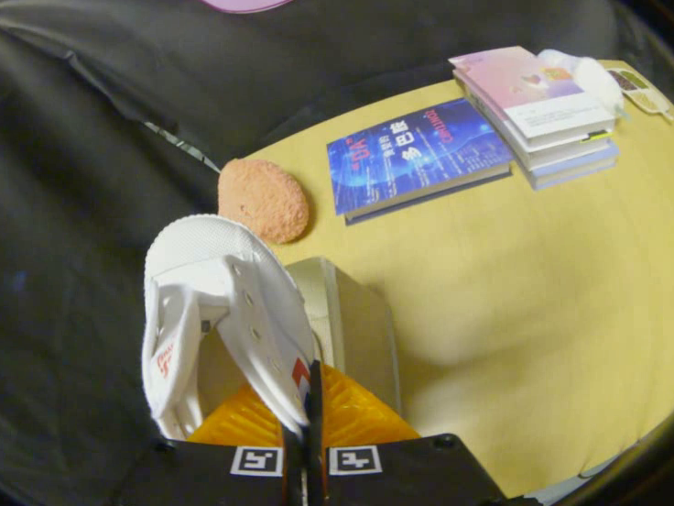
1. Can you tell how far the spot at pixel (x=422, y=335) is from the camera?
Depth: 335 mm.
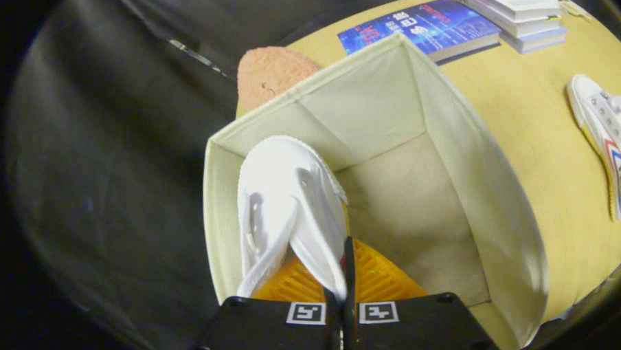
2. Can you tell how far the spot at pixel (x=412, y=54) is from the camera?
Depth: 125 mm.
